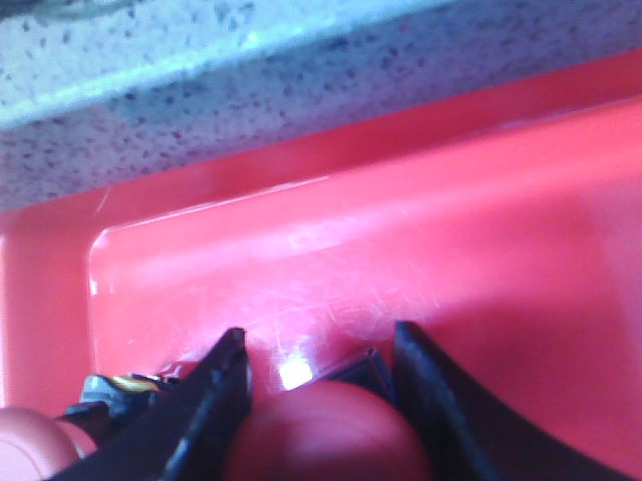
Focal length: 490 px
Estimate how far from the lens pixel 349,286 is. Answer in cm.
16.6 cm.
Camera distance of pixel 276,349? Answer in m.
0.167 m.
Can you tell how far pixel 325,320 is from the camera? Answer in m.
0.166 m.
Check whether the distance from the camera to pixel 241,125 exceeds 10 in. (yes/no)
No.
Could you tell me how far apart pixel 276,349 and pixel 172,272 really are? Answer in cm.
4.8 cm.
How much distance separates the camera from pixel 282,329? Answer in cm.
16.8 cm.
